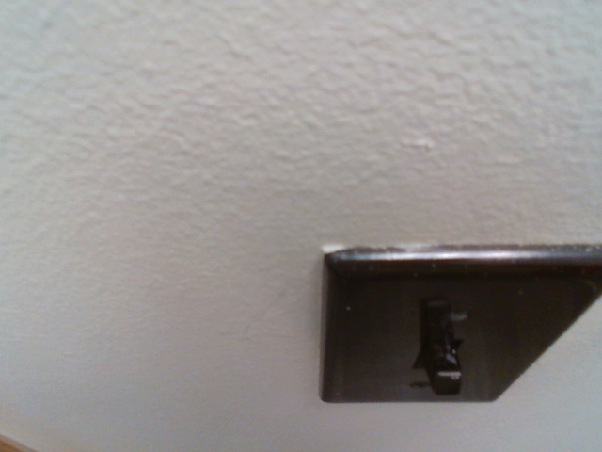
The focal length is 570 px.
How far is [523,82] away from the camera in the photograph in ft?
0.288

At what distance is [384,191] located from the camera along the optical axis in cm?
10.9

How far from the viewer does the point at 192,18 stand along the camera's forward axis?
0.079 metres

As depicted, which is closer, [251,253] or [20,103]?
[20,103]

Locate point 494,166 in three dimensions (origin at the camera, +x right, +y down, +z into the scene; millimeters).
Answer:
(35, -10, 104)

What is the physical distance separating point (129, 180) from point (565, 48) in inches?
2.99

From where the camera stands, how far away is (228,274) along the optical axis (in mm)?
136

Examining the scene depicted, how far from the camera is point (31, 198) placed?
111 mm

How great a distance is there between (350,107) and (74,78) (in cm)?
4.3

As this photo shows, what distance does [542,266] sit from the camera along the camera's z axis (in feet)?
0.415

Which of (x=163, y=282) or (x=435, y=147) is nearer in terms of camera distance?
(x=435, y=147)

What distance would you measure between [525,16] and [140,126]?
6.1cm

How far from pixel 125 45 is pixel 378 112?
1.56 inches

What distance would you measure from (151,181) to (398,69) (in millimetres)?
50

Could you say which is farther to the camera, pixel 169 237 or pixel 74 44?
pixel 169 237

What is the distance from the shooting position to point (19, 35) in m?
0.081

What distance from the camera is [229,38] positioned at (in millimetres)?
81

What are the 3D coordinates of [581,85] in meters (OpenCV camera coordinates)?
(0.043, -0.021, 0.089)

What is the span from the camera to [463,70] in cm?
8.6

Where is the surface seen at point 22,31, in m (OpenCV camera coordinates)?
(-0.039, -0.026, 0.081)
